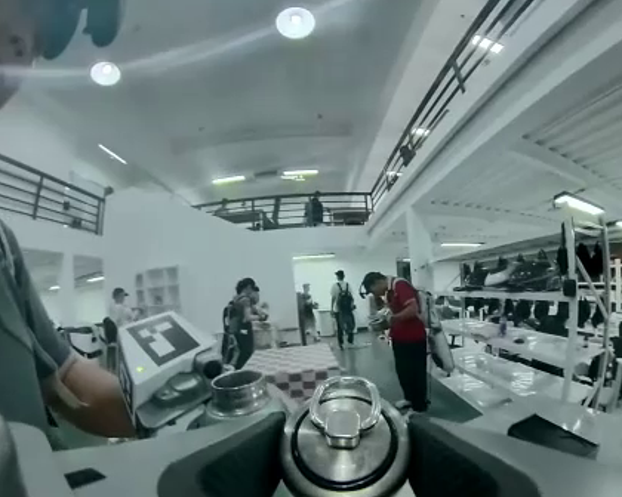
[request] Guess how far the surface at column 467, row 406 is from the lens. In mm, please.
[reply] 1598 millimetres
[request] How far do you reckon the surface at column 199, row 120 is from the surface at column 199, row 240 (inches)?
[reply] 124.7 inches
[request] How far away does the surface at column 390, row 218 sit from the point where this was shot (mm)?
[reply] 3839 millimetres
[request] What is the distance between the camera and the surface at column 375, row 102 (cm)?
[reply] 457.8 centimetres
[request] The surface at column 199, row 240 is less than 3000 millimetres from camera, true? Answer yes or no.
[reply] no
